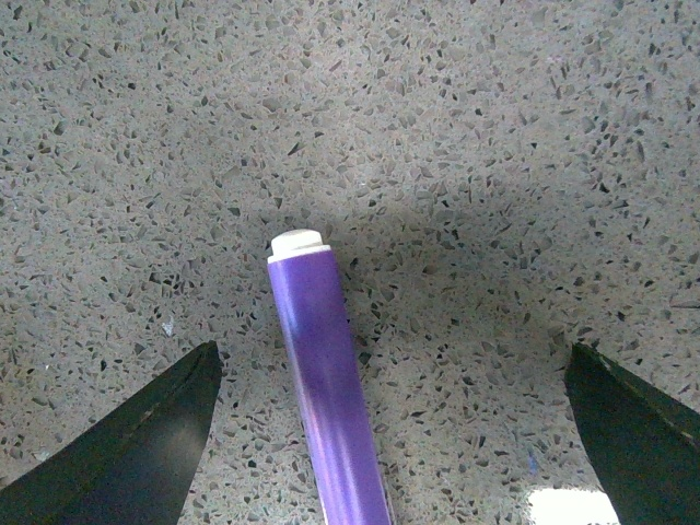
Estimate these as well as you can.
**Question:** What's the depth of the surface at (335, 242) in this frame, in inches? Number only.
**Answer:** 4.2

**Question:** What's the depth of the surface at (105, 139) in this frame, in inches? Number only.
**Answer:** 4.4

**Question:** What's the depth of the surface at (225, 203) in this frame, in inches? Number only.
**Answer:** 4.3

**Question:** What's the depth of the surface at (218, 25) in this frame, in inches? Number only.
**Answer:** 4.3

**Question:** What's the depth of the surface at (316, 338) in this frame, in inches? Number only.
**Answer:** 3.8

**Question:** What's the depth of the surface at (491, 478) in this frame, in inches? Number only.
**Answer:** 4.1

